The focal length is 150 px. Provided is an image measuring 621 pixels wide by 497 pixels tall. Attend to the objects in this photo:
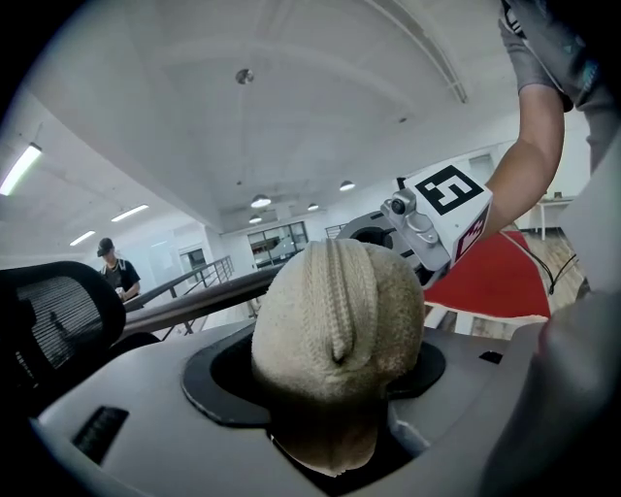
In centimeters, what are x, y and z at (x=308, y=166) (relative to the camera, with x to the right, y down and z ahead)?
(-28.5, -293.1, 493.7)

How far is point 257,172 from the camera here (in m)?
4.310

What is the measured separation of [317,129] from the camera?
10.667 feet

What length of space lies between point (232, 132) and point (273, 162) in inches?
69.83

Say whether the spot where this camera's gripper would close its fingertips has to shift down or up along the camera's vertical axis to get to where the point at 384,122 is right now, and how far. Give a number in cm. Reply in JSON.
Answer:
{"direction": "up", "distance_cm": 366.7}

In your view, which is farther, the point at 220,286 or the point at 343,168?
the point at 343,168

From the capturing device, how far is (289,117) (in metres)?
2.654

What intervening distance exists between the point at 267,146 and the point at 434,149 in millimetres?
4729

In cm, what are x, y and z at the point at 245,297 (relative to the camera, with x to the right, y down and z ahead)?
(-24.8, 17.7, 47.0)

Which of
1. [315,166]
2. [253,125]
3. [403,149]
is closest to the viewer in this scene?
[253,125]

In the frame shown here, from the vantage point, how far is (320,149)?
415.2 centimetres

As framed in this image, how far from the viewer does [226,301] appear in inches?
17.15

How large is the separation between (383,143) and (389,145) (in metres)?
0.236

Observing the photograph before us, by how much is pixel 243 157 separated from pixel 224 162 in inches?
20.09

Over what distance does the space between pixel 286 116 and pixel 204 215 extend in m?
3.168

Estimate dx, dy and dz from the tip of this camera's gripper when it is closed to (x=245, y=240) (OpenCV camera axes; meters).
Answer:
(-3.794, -0.414, 7.271)

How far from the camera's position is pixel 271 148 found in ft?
11.331

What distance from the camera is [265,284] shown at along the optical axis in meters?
0.500

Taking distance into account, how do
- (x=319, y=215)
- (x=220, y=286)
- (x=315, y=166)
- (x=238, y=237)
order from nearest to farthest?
(x=220, y=286)
(x=315, y=166)
(x=238, y=237)
(x=319, y=215)

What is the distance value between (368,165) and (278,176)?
11.944 feet

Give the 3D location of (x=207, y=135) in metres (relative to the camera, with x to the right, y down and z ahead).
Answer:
(-2.221, -2.284, 2.151)

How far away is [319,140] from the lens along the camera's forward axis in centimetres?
369.9

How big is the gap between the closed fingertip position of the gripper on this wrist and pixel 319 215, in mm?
9245

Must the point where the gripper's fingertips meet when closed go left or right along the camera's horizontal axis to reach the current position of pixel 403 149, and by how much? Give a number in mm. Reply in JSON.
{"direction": "right", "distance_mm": 2848}

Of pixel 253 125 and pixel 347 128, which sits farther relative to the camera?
pixel 347 128

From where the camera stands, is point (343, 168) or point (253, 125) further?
point (343, 168)

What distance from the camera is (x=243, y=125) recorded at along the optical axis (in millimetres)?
2382
